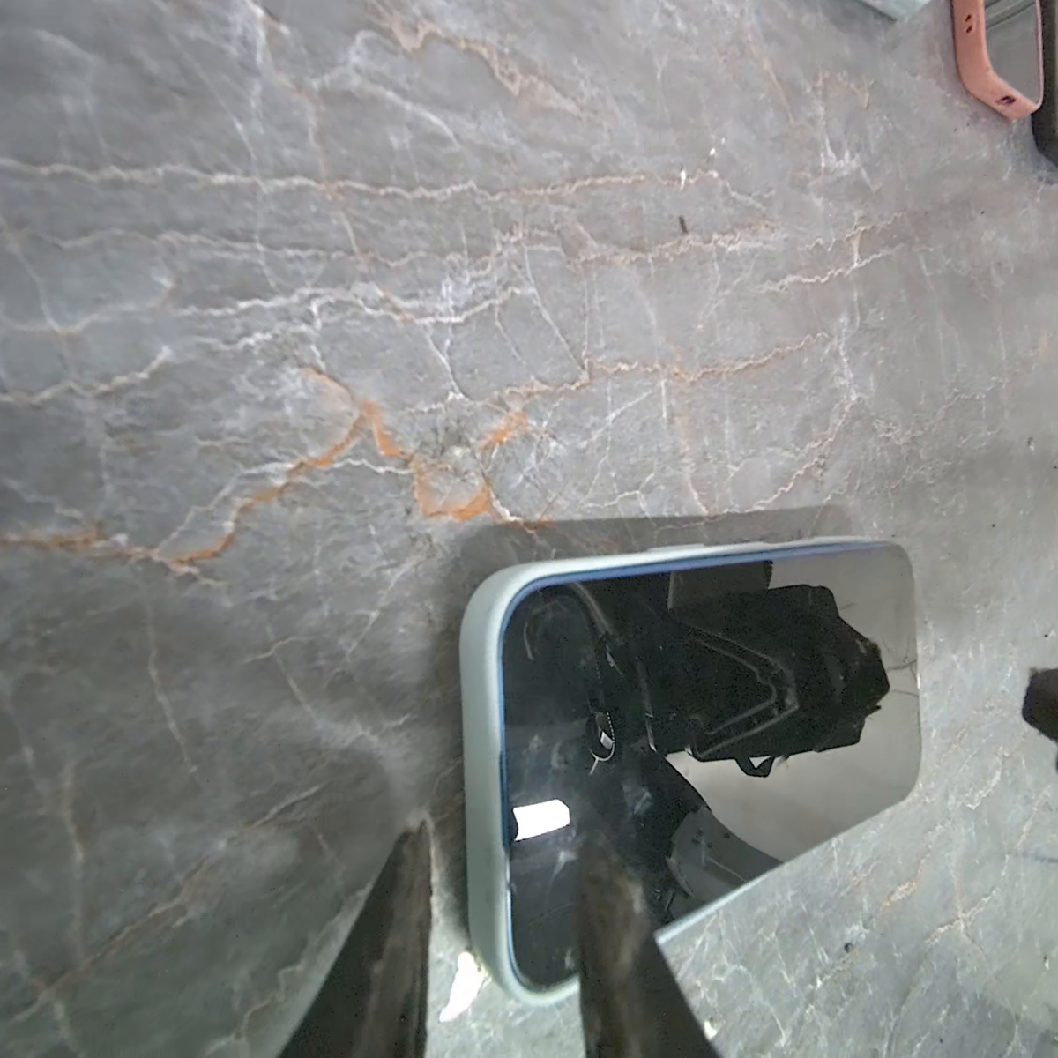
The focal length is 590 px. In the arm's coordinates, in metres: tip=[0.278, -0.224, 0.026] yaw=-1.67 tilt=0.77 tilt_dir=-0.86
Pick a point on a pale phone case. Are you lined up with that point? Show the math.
Pale phone case: at (482, 733)
Where the gripper would land, going straight down: (468, 839)
Offset right in the image ≈ 0.001 m
Offset up in the image ≈ 0.017 m
Image right, in the arm's axes = (cos(yaw), sin(yaw)) = (cos(-1.67), sin(-1.67)) = (-0.099, -0.995)
Image up, in the arm's axes = (-sin(yaw), cos(yaw)) = (0.995, -0.099)
Move = offset right × image right + offset up × image up = 0.001 × (-0.099, -0.995) + 0.017 × (0.995, -0.099) = (0.017, -0.003) m
New position = tip + move = (0.278, -0.224) + (0.017, -0.003) = (0.295, -0.227) m
Length of the move = √(0.017² + (-0.003)²) = 0.017 m
Lined up (within 0.02 m)? 0.017 < 0.02, so yes
